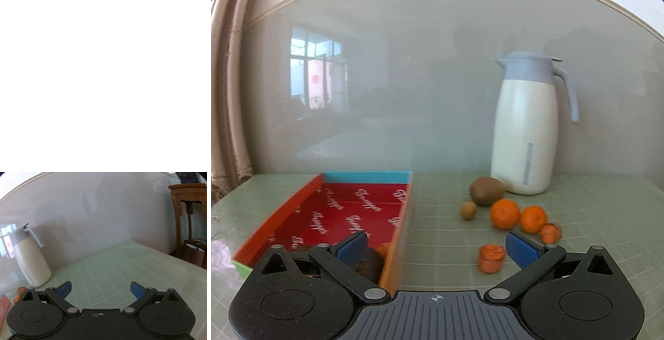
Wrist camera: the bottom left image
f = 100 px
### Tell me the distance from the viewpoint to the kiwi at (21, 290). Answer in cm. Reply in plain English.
The depth of the kiwi at (21, 290) is 28.5cm.

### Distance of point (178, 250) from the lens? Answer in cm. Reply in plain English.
The picture puts point (178, 250) at a depth of 56.5cm.

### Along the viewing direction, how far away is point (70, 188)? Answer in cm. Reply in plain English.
Point (70, 188) sits 36.1cm from the camera.

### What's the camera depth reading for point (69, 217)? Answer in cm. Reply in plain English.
From the lens, point (69, 217) is about 41.2cm away.

